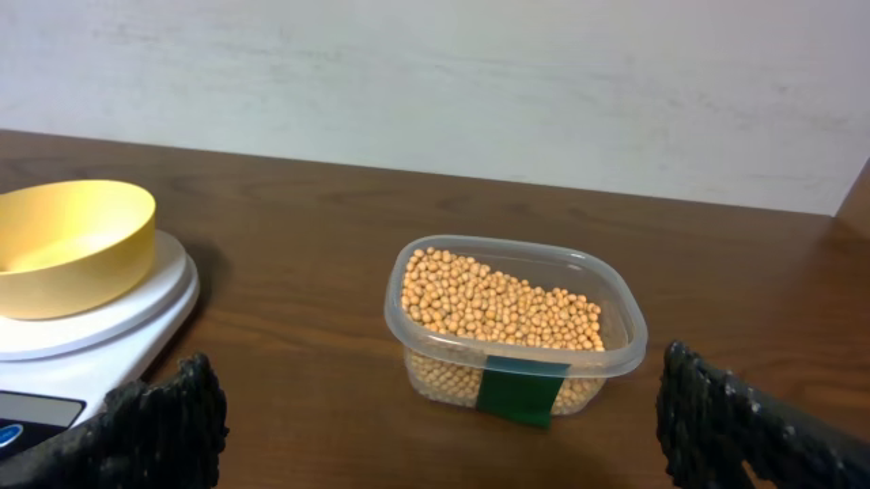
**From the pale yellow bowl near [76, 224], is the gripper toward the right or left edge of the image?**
Right.

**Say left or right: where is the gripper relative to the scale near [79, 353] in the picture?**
Right.

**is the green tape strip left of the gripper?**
No.

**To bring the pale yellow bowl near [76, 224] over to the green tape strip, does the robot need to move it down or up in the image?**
Down.

